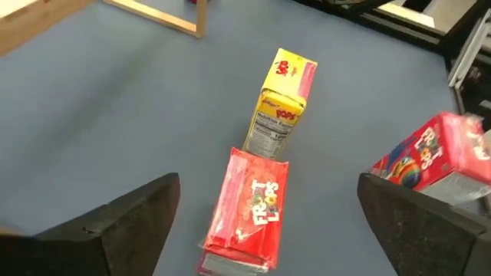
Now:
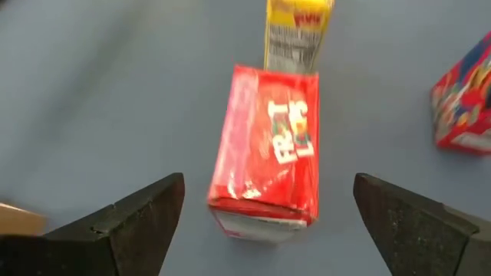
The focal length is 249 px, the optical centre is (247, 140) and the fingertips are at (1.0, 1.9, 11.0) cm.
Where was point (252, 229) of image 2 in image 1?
[226, 269]
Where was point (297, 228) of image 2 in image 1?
[260, 272]
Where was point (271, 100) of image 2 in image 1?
[254, 179]
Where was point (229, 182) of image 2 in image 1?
[220, 234]
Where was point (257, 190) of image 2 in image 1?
[238, 242]
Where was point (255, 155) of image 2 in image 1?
[240, 217]
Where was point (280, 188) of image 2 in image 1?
[253, 242]
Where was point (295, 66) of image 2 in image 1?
[271, 140]
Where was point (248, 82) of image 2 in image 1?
[240, 163]
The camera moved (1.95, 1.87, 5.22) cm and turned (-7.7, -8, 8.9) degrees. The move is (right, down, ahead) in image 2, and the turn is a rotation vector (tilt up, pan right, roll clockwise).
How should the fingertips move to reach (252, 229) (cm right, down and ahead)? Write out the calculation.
Match in image 1: (226, 269)
Lens distortion: small
With the camera's turn undone = (226, 269) rotated by (7.7, 8, -8.9) degrees = (278, 228)
Shift in x = 278 - 252 = 26 px
Pixels from centre = 278 - 247 = 31 px
Depth = (focal length * move right - pixels from centre * move ahead) / shift = (249 * 1.95 - 31 * 5.22) / 26 = (485.55 - 161.82) / 26 = 323.73 / 26 = 12.5 cm
Right of the camera = (x - centre x) * depth / focal length = (252 - 247) * 12.5 / 249 = 0.3 cm
Down from the camera = (y - centre y) * depth / focal length = (229 - 140) * 12.5 / 249 = 4.5 cm
Offset = (right, down, depth) - fingertips = (0.3, 4.5, 12.5) - (1.0, 1.9, 11.0) = (-0.7, 2.6, 1.5) cm
Between the fingers? no
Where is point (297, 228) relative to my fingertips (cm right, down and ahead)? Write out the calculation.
Match in image 1: (260, 272)
Lens distortion: small
With the camera's turn undone = (260, 272) rotated by (7.7, 8, -8.9) degrees = (311, 228)
Shift in x = 311 - 297 = 14 px
Pixels from centre = 311 - 247 = 64 px
Depth = (focal length * move right - pixels from centre * move ahead) / shift = (249 * 1.95 - 64 * 5.22) / 14 = (485.55 - 334.08) / 14 = 151.47 / 14 = 10.8 cm
Right of the camera = (x - centre x) * depth / focal length = (297 - 247) * 10.8 / 249 = 2.2 cm
Down from the camera = (y - centre y) * depth / focal length = (228 - 140) * 10.8 / 249 = 3.8 cm
Offset = (right, down, depth) - fingertips = (2.2, 3.8, 10.8) - (1.0, 1.9, 11.0) = (1.2, 1.9, -0.2) cm
Between the fingers? no
